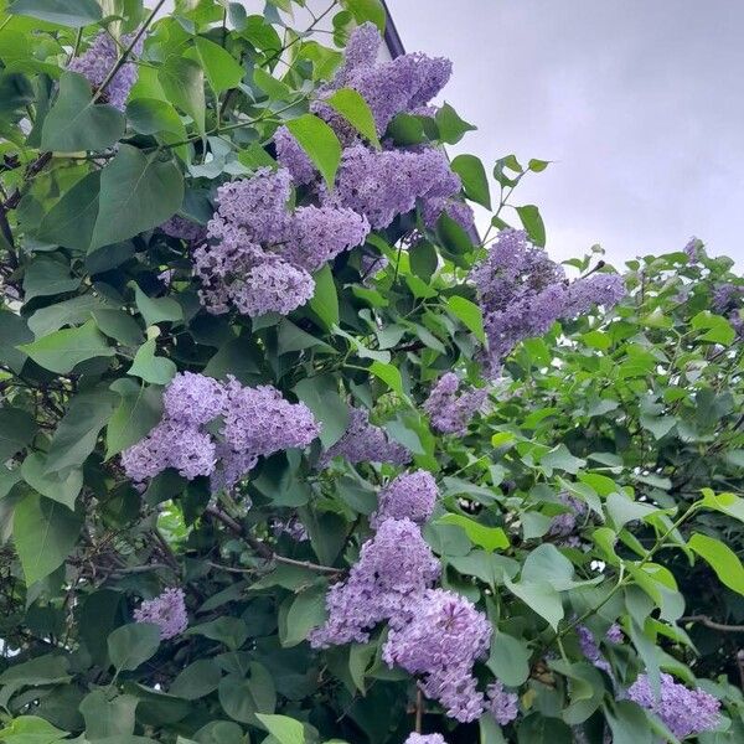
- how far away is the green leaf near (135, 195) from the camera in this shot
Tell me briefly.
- I'd say 1.18 metres.
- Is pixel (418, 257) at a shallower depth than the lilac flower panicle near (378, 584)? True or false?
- false
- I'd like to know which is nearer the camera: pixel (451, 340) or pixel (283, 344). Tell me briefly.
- It looks like pixel (283, 344) is nearer.
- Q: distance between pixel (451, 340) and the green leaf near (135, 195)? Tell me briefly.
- I get 0.43 metres.
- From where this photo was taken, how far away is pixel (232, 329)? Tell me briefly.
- Approximately 1.31 metres.
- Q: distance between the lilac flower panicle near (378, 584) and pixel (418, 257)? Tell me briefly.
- Estimated: 0.41 metres.
